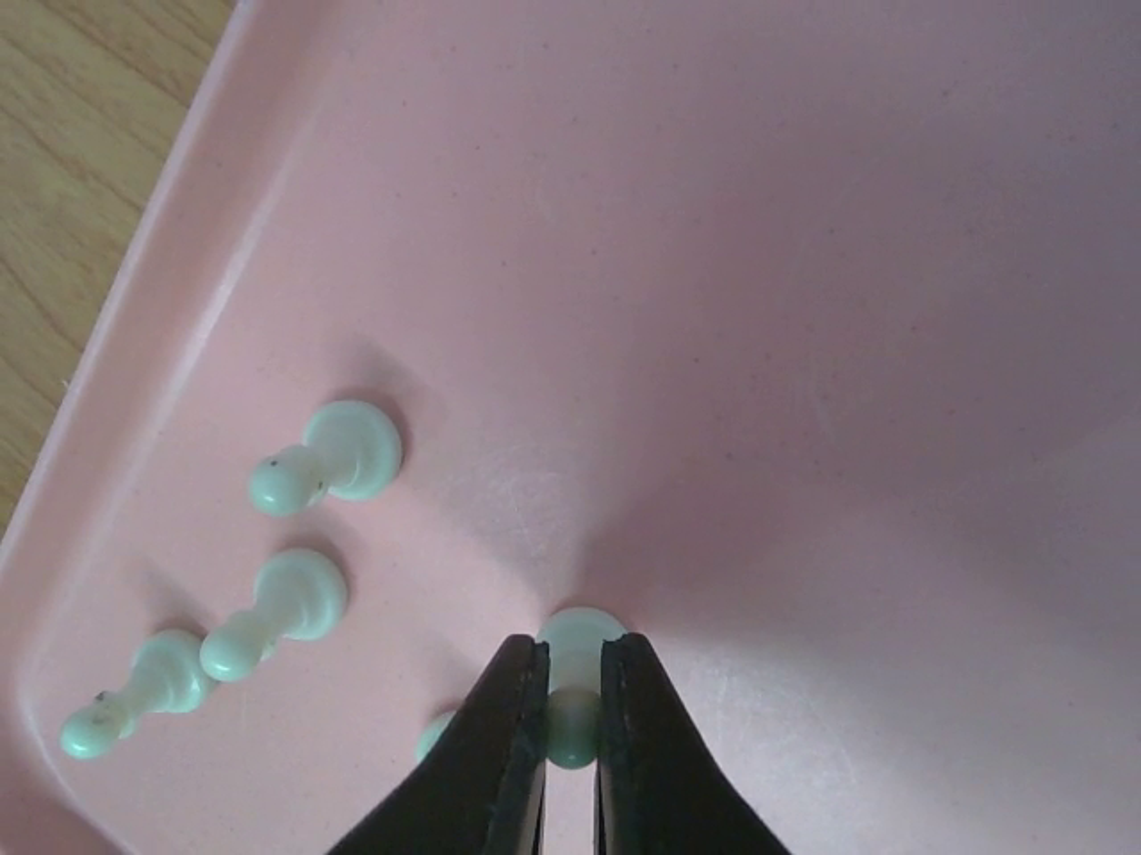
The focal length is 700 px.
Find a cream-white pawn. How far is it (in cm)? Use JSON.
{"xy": [298, 588], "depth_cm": 11.4}
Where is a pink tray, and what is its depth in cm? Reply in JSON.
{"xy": [738, 301], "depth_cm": 9.0}
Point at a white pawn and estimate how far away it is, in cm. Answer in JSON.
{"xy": [350, 455], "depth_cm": 10.3}
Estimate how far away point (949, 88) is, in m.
0.079
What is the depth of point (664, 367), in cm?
9.5
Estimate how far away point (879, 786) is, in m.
0.101
